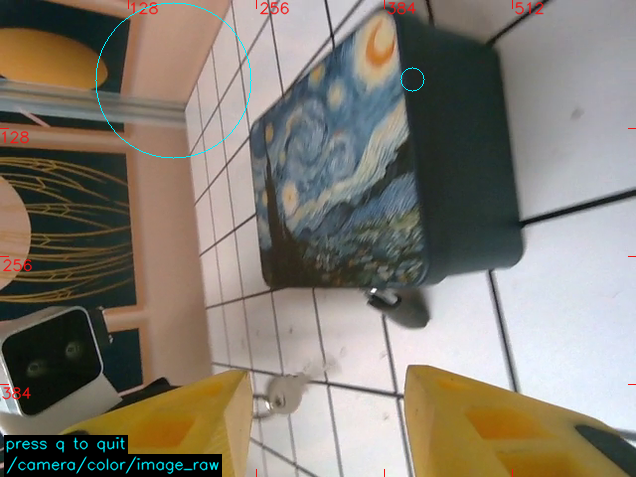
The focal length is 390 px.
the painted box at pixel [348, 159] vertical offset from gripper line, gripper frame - Up by 2.1 cm
